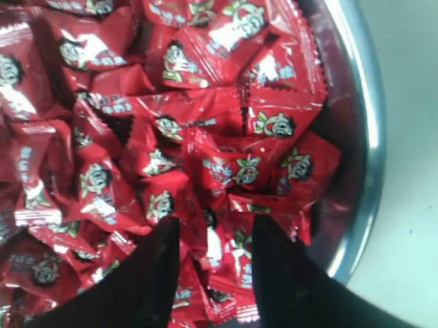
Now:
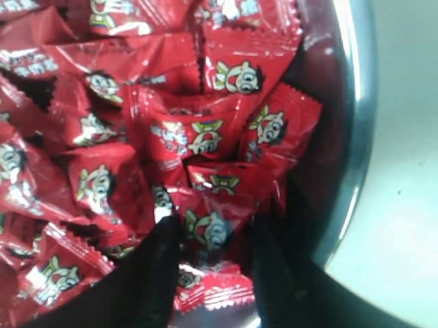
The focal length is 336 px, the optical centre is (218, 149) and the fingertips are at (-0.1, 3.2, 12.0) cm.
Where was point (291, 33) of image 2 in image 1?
[318, 93]
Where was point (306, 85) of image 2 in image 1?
[329, 133]
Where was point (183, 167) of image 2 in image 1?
[226, 196]
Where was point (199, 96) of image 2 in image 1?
[242, 138]
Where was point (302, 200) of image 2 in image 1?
[323, 231]
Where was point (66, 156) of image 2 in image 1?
[138, 183]
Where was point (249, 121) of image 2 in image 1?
[281, 160]
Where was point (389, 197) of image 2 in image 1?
[402, 235]
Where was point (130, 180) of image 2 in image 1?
[186, 202]
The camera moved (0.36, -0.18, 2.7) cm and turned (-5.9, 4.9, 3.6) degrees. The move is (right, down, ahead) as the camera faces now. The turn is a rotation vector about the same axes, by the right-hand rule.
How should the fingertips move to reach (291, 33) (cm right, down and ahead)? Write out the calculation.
Match in image 1: (318, 93)
Lens distortion: small
Corrected for the turn = (318, 93) rotated by (5.9, -4.9, -3.6) degrees = (285, 53)
Disparity in y = 53 - 33 = 20 px
Pixels from centre = 53 - 149 = -96 px
Depth = (focal length · move down - pixels from centre · move ahead) / disparity = (336 · (-0.18) - (-96) · 2.7) / 20 = (-60.48 - (-259.2)) / 20 = 198.72 / 20 = 9.9 cm
Right of the camera = (x - centre x) · depth / focal length = (291 - 218) · 9.9 / 336 = 2.2 cm
Down from the camera = (y - centre y) · depth / focal length = (33 - 149) · 9.9 / 336 = -3.4 cm
From the fingertips = (right, down, depth) - fingertips = (2.2, -3.4, 9.9) - (-0.1, 3.2, 12.0) = (2.3, -6.6, -2.1) cm
Would the fingertips close on that exact spot? no
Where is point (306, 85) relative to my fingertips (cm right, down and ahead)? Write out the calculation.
Match in image 1: (329, 133)
Lens distortion: small
Corrected for the turn = (329, 133) rotated by (5.9, -4.9, -3.6) degrees = (297, 93)
Disparity in x = 297 - 306 = -9 px, too small to triangulate
Depth by eye ≈ 11.0 cm
Right of the camera = (x - centre x) · depth / focal length = (306 - 218) · 11.0 / 336 = 2.9 cm
Down from the camera = (y - centre y) · depth / focal length = (85 - 149) · 11.0 / 336 = -2.1 cm
From the fingertips = (right, down, depth) - fingertips = (2.9, -2.1, 11.0) - (-0.1, 3.2, 12.0) = (3.0, -5.3, -1.0) cm
Would the fingertips close on that exact spot? no
